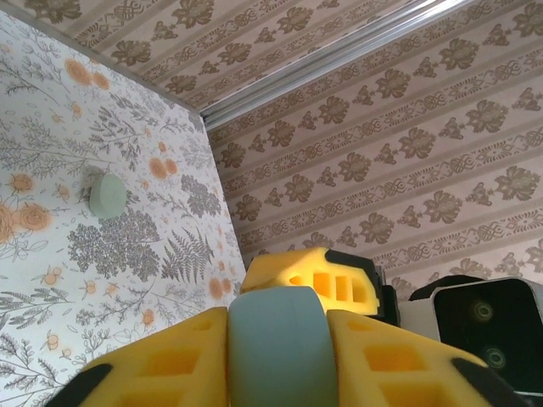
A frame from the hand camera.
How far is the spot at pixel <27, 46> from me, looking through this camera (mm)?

about 414 mm

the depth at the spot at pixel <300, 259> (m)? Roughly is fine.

about 0.13 m

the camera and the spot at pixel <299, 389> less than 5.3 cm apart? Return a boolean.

false

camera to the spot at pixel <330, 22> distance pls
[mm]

about 665 mm

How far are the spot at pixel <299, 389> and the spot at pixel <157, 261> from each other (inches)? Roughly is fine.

about 18 in

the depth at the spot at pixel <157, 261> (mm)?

about 492 mm

